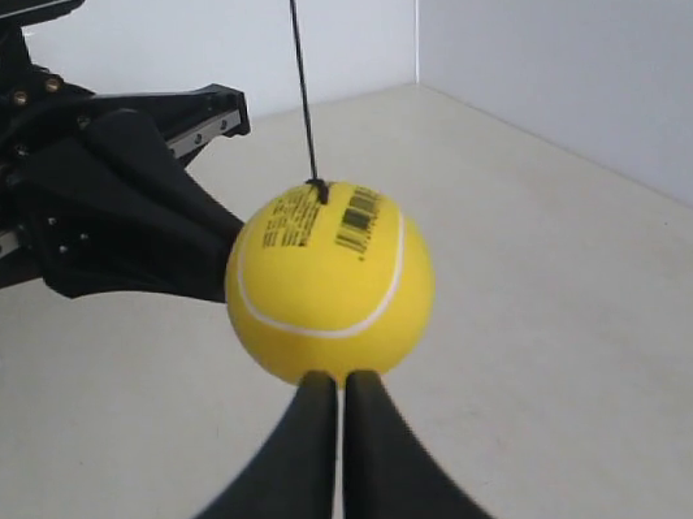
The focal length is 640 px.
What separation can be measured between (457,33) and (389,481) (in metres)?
0.859

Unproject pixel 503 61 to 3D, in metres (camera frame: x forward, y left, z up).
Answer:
(0.789, -0.195, 0.245)

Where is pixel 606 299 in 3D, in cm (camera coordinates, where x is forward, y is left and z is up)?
(48.4, -19.5, -3.0)

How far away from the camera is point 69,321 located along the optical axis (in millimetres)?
511

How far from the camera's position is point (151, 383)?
1.444 feet

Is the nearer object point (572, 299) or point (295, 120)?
point (572, 299)

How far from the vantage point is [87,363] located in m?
0.464

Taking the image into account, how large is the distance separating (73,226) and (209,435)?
0.218 metres

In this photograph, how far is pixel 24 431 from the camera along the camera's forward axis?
410 millimetres

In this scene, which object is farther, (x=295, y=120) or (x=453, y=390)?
(x=295, y=120)

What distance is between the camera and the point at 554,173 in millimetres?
688

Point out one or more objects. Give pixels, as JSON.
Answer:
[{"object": "ball", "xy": [329, 284]}]

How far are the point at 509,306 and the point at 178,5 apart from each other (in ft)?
1.853

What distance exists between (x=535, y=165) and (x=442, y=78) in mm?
283

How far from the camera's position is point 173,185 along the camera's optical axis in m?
0.198

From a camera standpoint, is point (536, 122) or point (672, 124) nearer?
point (672, 124)

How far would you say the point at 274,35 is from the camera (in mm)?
860

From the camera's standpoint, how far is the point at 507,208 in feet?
2.046
